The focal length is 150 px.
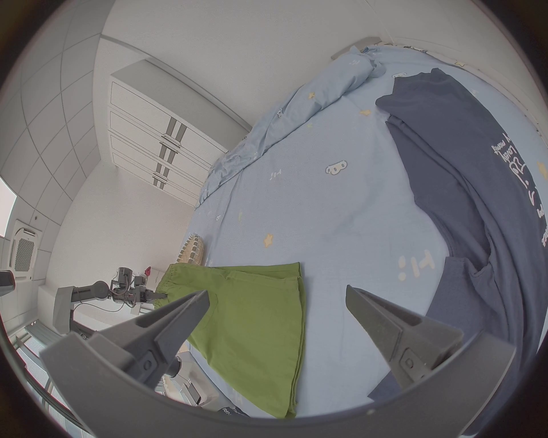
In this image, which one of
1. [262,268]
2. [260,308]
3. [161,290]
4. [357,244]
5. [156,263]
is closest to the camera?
[357,244]

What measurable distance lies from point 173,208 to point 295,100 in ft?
9.53

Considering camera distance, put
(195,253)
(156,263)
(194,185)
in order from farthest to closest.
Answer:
(156,263)
(194,185)
(195,253)

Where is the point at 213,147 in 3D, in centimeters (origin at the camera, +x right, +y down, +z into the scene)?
(-59.9, -71.8, 133.5)

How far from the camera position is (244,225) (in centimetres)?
49.6

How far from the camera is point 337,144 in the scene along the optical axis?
0.34 meters

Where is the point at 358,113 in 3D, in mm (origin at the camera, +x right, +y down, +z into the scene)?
(239, -299, 324)

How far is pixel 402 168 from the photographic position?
0.20 m

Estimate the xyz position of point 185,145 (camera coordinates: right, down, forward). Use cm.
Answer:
(-92.3, -77.6, 130.8)

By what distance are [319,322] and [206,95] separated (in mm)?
2015

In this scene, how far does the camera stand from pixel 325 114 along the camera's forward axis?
445mm

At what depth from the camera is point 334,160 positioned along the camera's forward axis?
0.32 meters

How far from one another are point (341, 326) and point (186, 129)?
5.470ft

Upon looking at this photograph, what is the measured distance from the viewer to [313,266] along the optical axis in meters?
0.25

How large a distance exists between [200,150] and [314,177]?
147.3 cm

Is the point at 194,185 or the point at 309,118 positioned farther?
the point at 194,185

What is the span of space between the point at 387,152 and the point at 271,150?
0.48 metres

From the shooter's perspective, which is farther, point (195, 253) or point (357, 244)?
point (195, 253)

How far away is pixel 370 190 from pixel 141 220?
341.0 centimetres

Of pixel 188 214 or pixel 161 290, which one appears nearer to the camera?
pixel 161 290

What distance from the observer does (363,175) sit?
0.822 feet

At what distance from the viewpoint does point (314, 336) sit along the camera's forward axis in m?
0.19

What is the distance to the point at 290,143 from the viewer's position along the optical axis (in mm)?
522
